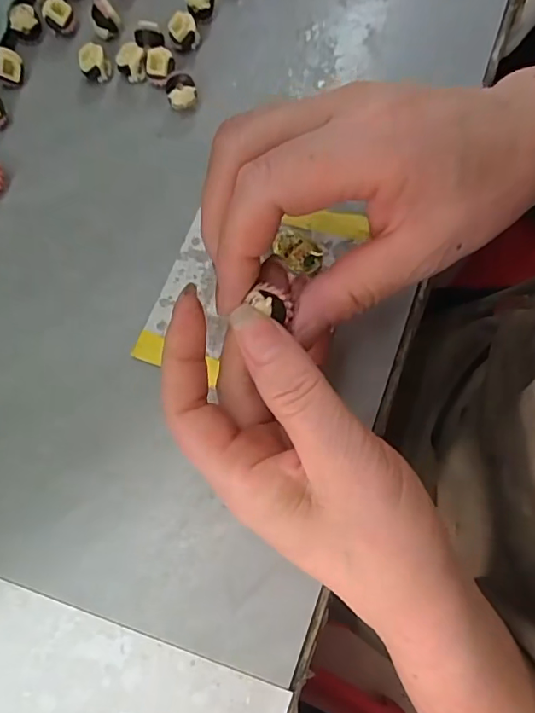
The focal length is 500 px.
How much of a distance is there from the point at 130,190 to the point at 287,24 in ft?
0.438

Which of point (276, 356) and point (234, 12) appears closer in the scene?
point (276, 356)

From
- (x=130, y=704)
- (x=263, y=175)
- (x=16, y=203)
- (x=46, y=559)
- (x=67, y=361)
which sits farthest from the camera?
(x=16, y=203)

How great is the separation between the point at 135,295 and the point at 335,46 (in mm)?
183

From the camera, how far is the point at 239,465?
17.3 cm

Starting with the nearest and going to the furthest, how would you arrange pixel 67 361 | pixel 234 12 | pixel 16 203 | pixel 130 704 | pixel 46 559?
1. pixel 130 704
2. pixel 46 559
3. pixel 67 361
4. pixel 16 203
5. pixel 234 12

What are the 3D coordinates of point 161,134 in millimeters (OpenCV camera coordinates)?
(-59, -119, 299)

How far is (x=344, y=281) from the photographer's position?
18.5 centimetres

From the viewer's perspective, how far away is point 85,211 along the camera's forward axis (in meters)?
0.286

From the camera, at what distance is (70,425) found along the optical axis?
0.240 m

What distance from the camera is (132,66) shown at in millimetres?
302

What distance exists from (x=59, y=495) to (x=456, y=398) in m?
0.269

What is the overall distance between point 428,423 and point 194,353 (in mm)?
242

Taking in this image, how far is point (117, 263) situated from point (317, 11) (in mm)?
189

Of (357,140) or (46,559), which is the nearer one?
(357,140)

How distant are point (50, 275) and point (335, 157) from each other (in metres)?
0.174

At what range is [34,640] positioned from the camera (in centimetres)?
20.9

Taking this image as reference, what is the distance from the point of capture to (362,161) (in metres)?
0.166

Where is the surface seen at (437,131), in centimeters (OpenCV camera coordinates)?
(5.3, -6.8, 16.9)

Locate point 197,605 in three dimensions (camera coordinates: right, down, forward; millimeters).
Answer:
(-32, 115, 212)

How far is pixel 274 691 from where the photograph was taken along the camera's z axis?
0.652 feet

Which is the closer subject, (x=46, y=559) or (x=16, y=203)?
(x=46, y=559)

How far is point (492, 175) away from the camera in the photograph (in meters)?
0.181
